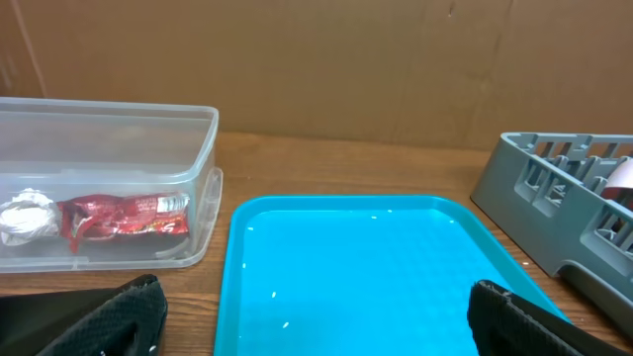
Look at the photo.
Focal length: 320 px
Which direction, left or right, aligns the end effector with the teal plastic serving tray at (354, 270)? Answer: Right, I think.
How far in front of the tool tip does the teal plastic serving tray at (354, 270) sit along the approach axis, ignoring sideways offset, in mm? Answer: Still 183mm.
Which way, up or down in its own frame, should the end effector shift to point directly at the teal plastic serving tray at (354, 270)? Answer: Move down.
